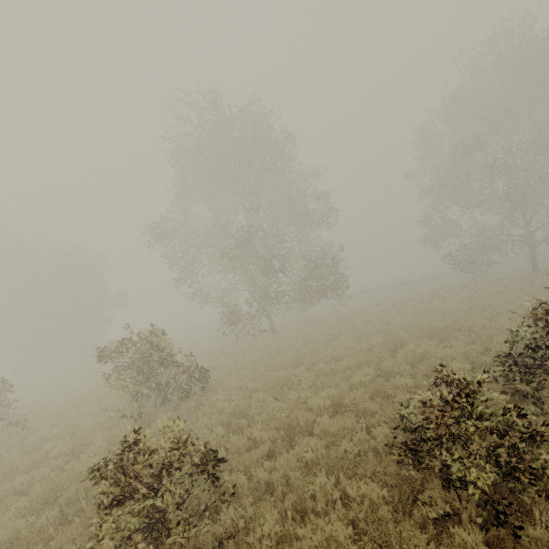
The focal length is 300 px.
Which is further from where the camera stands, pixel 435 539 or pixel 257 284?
pixel 257 284

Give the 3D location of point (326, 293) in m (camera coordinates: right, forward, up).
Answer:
(3.82, 22.28, -1.42)

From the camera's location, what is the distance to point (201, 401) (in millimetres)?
11761

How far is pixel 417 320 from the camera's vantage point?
52.8 feet

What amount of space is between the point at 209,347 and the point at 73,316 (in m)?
15.0

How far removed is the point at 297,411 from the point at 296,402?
3.46 feet

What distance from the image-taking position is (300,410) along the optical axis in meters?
8.57

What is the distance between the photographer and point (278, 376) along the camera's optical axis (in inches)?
492

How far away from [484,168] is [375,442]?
2440 cm

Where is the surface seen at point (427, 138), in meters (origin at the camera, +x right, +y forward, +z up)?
(13.26, 26.63, 11.76)

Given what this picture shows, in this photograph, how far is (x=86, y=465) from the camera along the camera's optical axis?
24.6 ft

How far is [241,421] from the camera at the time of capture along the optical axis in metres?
8.52

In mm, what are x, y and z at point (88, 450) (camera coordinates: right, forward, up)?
(-5537, 8819, -5265)

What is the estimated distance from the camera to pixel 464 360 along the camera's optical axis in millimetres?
9652

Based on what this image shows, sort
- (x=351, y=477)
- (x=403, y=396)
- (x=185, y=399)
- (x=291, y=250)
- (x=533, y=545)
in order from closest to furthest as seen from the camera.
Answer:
(x=533, y=545) < (x=351, y=477) < (x=403, y=396) < (x=185, y=399) < (x=291, y=250)

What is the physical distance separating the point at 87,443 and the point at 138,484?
21.8ft

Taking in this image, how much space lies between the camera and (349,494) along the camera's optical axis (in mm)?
5014

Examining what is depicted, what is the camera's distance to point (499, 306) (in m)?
15.4

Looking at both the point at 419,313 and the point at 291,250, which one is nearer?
the point at 419,313

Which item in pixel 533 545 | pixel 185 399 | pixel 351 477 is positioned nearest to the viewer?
pixel 533 545

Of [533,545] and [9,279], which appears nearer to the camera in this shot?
[533,545]

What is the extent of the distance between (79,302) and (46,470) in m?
23.6
